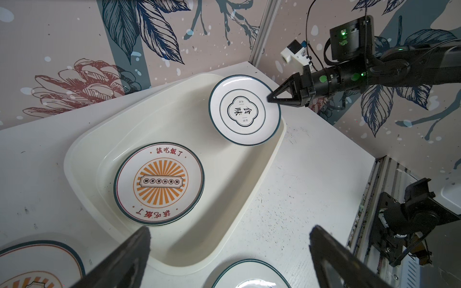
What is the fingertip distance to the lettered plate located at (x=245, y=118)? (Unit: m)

approximately 0.324 m

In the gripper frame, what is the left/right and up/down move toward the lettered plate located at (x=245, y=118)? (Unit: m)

right by 0.045 m, down by 0.045 m

